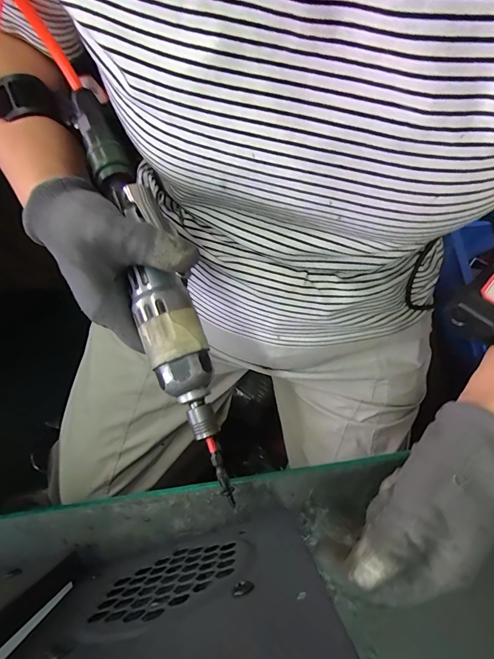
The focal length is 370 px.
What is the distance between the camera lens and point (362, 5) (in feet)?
0.53

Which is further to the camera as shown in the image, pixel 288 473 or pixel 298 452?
pixel 298 452

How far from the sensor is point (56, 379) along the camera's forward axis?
1.21 metres

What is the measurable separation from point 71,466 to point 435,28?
1.661 feet

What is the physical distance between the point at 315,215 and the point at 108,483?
0.40m

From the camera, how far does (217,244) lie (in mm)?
322

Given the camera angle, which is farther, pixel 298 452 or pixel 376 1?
pixel 298 452

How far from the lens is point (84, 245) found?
0.752 feet

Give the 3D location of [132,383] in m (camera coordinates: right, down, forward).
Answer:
(-0.138, 0.066, 0.443)

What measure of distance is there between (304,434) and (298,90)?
0.38 metres

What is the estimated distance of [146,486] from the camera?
474 mm

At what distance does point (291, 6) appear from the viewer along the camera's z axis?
170 mm

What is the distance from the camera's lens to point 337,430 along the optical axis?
0.44m

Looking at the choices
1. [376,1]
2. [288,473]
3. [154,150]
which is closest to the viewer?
[376,1]

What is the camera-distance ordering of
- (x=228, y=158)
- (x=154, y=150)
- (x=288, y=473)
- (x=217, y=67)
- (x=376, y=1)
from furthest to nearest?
(x=288, y=473)
(x=154, y=150)
(x=228, y=158)
(x=217, y=67)
(x=376, y=1)

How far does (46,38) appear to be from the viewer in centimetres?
26.5

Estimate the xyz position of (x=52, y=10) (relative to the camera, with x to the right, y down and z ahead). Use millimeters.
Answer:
(-135, -220, 257)

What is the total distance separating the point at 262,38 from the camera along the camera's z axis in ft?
0.60

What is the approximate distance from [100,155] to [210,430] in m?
0.21

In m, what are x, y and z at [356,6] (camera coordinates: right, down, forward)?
(0.047, -0.138, 0.162)

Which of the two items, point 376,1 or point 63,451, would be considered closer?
point 376,1

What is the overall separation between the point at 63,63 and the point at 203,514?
1.151ft

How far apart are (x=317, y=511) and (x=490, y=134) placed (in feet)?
0.84
